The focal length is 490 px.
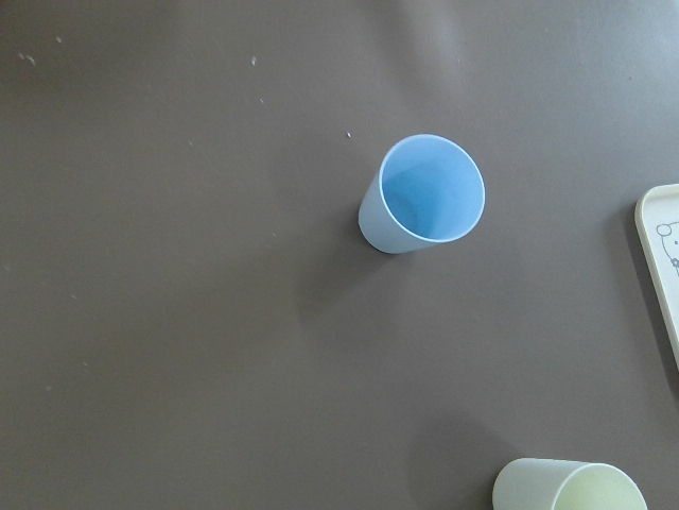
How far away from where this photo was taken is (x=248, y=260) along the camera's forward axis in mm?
369

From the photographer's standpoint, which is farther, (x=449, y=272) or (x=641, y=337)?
(x=641, y=337)

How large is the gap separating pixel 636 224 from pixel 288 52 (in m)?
0.36

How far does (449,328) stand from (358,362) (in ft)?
0.27

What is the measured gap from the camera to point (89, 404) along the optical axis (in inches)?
12.66

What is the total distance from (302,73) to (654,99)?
0.37m

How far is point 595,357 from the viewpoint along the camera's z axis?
16.83 inches

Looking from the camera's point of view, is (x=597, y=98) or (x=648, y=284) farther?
(x=597, y=98)

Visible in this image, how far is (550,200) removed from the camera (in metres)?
0.45

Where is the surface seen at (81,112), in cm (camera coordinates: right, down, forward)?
(-19.0, -10.7, 36.1)

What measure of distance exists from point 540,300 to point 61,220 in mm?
381

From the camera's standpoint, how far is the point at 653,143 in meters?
0.50

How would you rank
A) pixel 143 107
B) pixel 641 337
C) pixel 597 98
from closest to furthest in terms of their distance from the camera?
1. pixel 143 107
2. pixel 641 337
3. pixel 597 98

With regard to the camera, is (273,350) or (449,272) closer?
(273,350)

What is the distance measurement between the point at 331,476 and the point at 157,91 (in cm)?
31.4

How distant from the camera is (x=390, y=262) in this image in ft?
1.31

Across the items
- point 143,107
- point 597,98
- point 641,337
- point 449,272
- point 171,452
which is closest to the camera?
point 171,452

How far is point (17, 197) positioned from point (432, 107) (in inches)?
13.14

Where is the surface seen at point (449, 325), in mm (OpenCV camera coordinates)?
(88, 55, 399)

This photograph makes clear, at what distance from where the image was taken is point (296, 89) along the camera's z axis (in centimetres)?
41.0

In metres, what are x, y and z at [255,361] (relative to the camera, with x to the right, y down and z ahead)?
(-0.061, 0.074, 0.354)

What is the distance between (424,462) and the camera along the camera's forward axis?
37.0 centimetres

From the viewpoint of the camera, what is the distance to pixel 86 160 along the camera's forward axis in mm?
355
